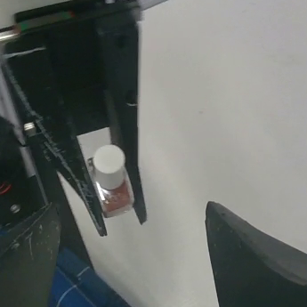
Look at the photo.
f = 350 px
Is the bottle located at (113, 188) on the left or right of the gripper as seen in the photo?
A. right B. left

B

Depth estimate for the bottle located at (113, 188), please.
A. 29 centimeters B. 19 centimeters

B

